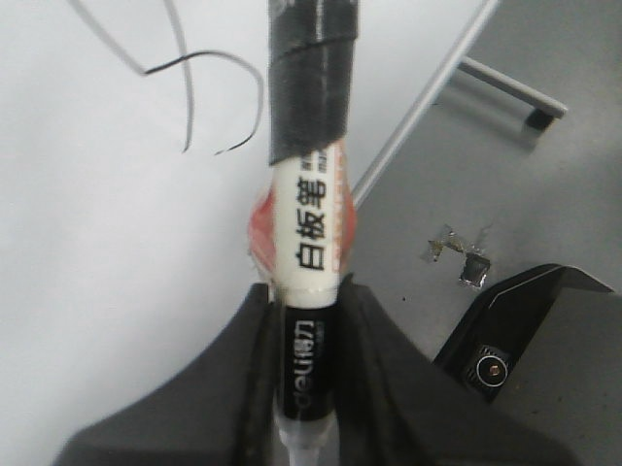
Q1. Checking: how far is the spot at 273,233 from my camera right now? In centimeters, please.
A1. ~11.4 centimeters

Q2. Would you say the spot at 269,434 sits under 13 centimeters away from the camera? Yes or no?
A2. Yes

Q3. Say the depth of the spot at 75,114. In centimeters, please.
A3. ~25.1 centimeters

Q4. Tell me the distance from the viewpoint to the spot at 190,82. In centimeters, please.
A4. ~28.5 centimeters

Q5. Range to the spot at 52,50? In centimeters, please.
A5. ~23.8 centimeters

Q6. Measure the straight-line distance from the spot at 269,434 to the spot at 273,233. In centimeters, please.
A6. ~4.4 centimeters

